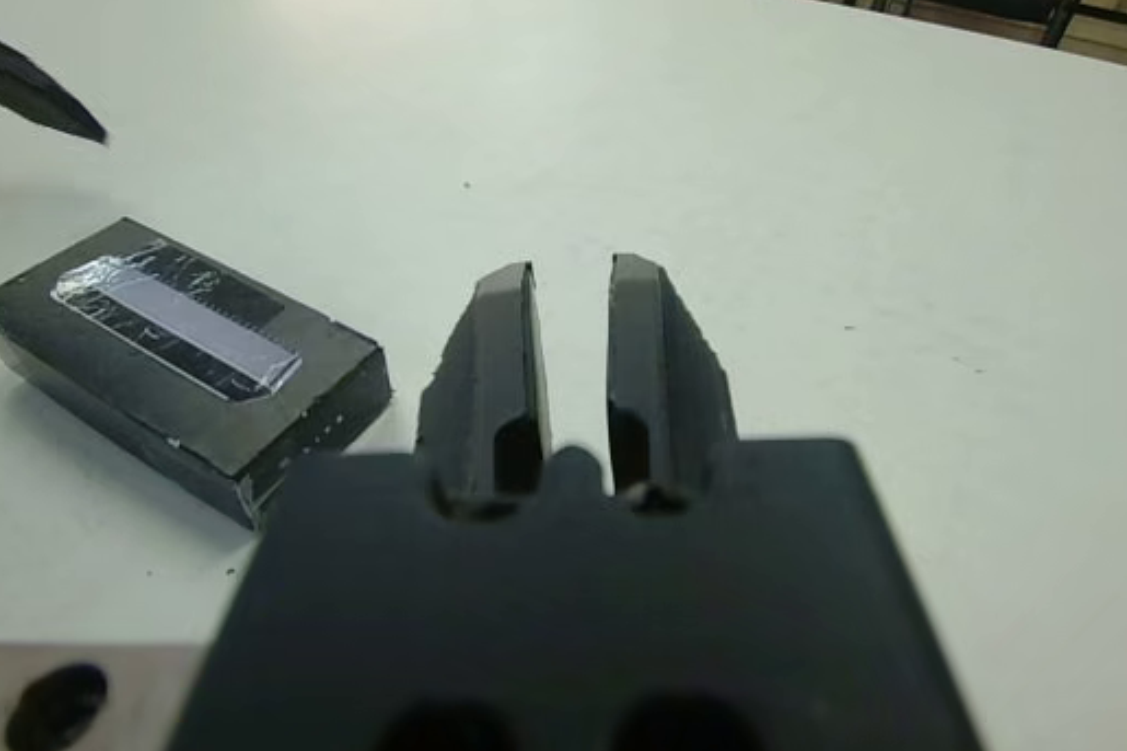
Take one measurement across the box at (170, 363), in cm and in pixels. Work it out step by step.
Physical span ≈ 6.0 cm
Edge pixels: (119, 443), (231, 271)
Span in pixels = √((231 − 119)² + (443 − 271)²) = 205 px
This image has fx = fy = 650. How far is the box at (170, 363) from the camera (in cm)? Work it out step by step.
Distance from the camera = focal length × physical span / span in pixels = 650 × 6.0 / 205 = 19.0 cm
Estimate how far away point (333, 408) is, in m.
0.187
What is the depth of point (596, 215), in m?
0.296
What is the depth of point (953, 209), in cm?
31.4
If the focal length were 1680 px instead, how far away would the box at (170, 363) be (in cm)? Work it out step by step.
Distance from the camera = focal length × physical span / span in pixels = 1680 × 6.0 / 205 = 49.2 cm
